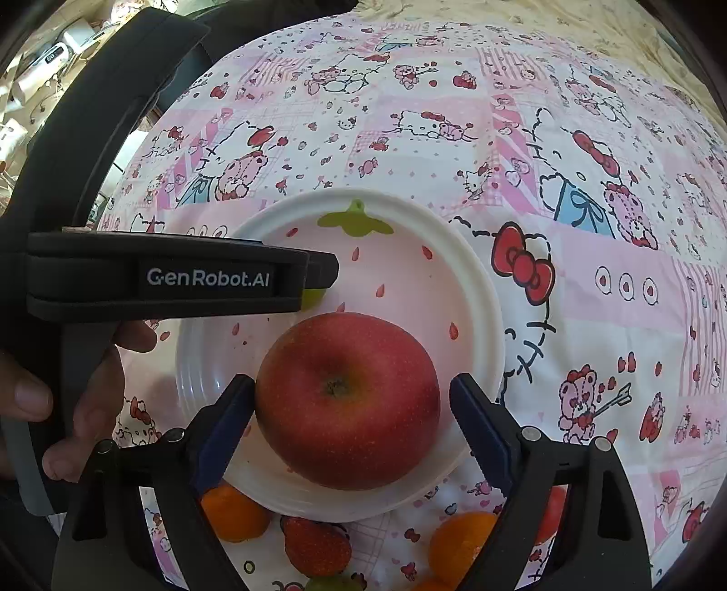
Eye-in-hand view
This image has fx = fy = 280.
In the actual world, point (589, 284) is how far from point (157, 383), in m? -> 0.295 m
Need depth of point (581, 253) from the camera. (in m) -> 0.125 m
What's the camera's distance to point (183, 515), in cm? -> 3.9 cm
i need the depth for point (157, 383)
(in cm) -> 16.6 cm
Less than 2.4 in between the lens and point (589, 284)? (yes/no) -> No
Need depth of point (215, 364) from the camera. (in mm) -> 173 mm
